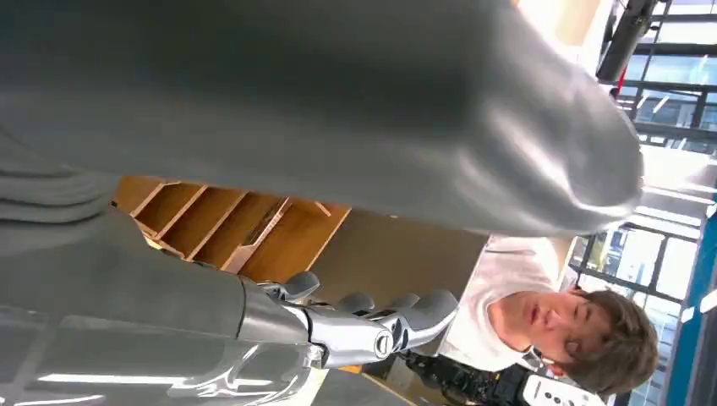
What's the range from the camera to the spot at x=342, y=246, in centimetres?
About 53.6 cm
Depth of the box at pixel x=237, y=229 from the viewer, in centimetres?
About 29.8 cm
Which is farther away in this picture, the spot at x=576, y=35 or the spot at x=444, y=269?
The spot at x=576, y=35
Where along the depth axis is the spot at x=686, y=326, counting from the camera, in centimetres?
About 398.4 cm
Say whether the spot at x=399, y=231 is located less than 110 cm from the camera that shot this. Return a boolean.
True
